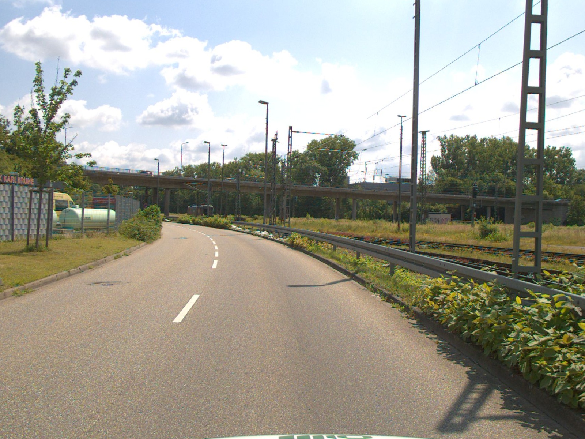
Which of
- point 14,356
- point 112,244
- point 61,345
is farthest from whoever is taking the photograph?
point 112,244

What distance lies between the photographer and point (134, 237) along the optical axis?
98.2ft

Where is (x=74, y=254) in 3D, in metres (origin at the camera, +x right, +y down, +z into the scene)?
(-7.11, 1.09, 19.30)

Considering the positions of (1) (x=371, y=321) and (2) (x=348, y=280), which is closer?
(1) (x=371, y=321)

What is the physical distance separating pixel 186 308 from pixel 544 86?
6420 mm

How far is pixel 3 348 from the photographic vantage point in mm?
6870

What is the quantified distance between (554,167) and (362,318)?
3374 mm

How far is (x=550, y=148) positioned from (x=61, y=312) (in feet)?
24.9

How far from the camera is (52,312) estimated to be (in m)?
9.36

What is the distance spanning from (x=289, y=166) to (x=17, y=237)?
20.8m

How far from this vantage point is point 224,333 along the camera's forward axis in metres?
7.73

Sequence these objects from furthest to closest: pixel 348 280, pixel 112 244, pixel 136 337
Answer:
pixel 112 244, pixel 348 280, pixel 136 337

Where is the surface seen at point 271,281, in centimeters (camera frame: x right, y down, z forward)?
(-49, 139, 1381)

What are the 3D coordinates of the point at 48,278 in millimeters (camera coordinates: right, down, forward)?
(-5482, 1258, 13287)

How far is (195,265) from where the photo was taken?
18057 millimetres

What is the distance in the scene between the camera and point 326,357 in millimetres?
6423

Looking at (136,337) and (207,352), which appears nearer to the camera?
(207,352)

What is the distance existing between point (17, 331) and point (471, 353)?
5793 millimetres

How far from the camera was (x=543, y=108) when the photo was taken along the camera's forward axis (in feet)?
28.4

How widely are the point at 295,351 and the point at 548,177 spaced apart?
458 cm

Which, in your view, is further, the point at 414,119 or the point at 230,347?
the point at 414,119

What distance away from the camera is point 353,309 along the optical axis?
9775 millimetres

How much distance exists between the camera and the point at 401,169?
217ft
